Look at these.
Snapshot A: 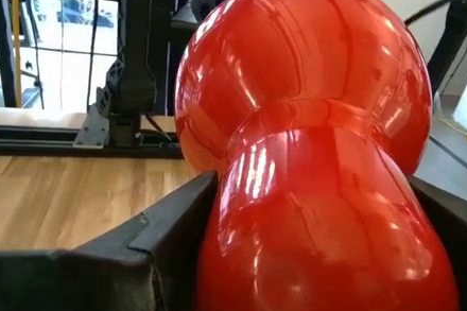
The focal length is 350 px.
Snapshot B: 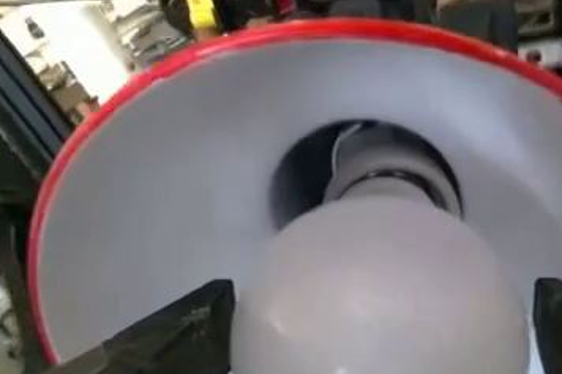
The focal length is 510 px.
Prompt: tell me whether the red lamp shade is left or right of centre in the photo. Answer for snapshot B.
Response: left

